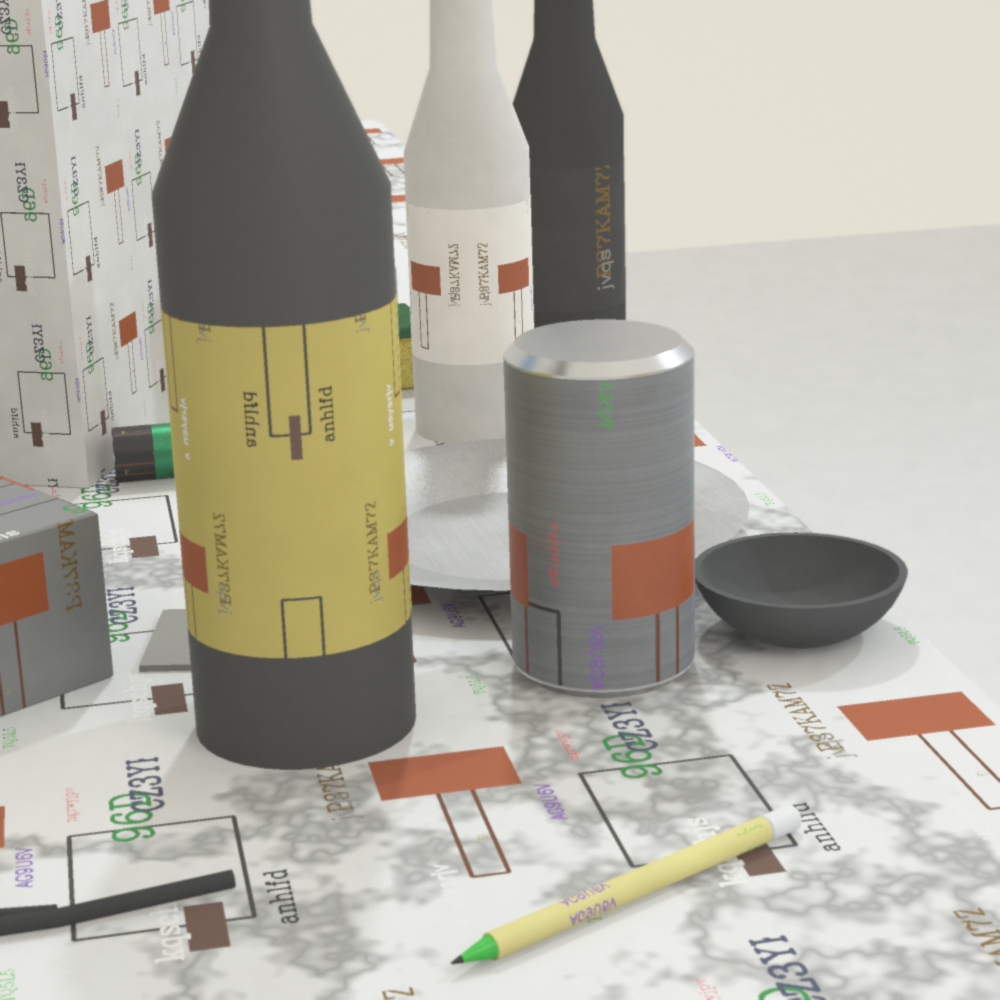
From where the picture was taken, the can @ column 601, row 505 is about 0.727 m away.
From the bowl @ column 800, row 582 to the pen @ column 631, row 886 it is 0.242 m.
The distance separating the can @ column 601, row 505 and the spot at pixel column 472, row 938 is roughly 0.179 m.
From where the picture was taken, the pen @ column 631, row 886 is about 0.615 m away.
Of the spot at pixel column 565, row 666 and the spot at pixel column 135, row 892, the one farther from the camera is the spot at pixel column 565, row 666.
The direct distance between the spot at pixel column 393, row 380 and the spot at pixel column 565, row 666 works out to 0.126 m.
